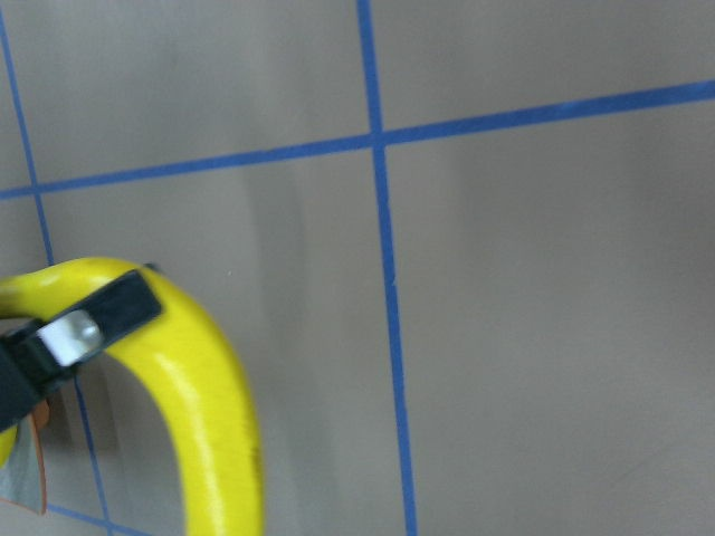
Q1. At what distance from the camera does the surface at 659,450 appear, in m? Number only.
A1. 0.319

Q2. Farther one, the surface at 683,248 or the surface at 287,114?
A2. surface at 287,114

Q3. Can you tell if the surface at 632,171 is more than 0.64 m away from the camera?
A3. no

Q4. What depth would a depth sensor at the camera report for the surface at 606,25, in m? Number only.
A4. 0.282

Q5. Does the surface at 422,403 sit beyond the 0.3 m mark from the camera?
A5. yes

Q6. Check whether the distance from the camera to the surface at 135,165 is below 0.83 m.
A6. yes

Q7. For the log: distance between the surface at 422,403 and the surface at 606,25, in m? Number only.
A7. 0.271

